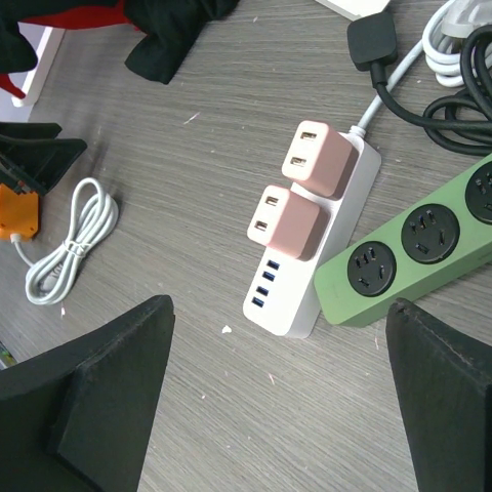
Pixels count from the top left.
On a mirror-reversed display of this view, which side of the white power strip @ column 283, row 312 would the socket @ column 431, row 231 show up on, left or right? left
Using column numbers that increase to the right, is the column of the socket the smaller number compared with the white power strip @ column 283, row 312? no
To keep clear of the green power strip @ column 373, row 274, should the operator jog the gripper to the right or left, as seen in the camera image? left
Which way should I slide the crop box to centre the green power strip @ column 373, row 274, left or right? right
